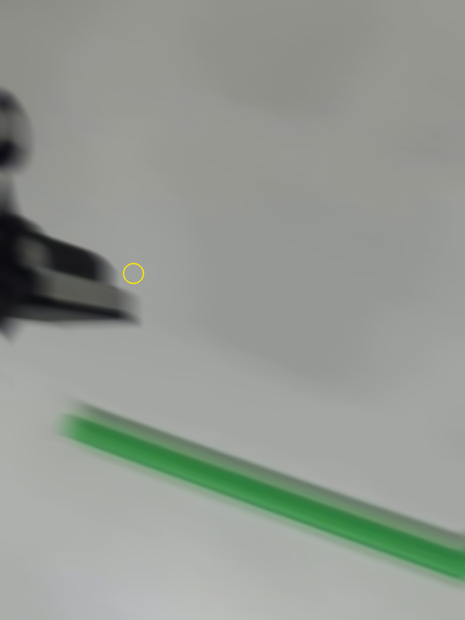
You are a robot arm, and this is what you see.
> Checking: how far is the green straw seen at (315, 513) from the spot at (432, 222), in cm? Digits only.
9.5
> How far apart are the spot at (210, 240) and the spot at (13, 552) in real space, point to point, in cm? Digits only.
13.7
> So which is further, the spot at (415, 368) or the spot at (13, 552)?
spot at (13, 552)
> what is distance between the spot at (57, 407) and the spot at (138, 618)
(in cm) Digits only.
8.0
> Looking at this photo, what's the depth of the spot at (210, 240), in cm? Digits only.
22.1
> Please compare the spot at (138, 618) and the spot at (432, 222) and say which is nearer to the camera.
spot at (432, 222)
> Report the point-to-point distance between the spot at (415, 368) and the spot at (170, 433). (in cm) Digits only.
8.1
